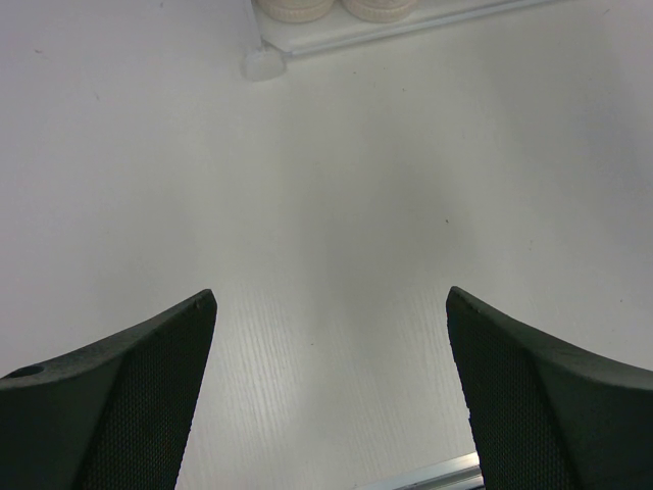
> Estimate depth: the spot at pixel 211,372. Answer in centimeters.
Close to 34.7 cm.
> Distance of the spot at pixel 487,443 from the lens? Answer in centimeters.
10.9 cm or so.
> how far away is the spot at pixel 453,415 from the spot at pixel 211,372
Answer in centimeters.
My estimate is 21.4 cm.
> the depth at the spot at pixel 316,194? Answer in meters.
The camera is 0.373 m from the spot at pixel 316,194.
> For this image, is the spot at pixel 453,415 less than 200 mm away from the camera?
no
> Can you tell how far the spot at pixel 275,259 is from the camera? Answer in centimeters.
I'd say 36.3 cm.
